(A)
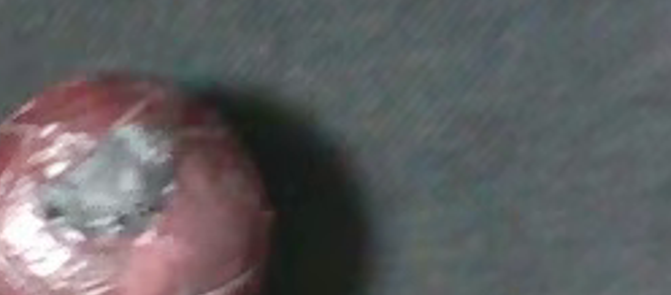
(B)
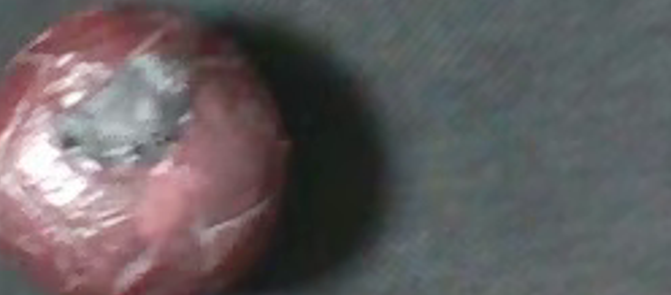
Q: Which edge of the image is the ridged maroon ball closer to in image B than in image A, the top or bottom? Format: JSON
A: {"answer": "top"}
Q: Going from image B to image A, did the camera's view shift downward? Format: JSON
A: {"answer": "no"}
